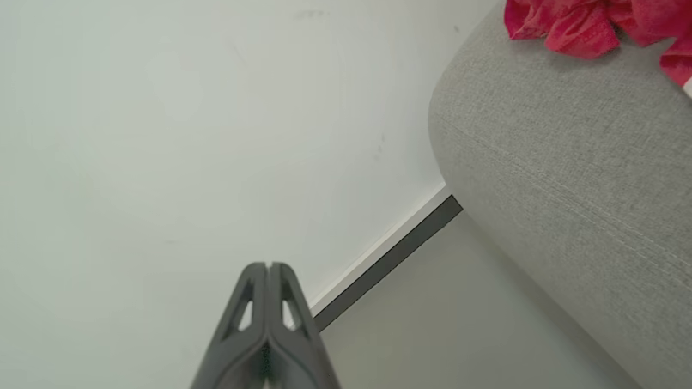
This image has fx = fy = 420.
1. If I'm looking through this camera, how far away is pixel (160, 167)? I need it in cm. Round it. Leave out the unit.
64
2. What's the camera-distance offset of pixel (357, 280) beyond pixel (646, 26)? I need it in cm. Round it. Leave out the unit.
59
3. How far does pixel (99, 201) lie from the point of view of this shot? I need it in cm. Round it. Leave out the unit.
63
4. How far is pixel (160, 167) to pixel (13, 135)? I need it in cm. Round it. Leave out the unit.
22
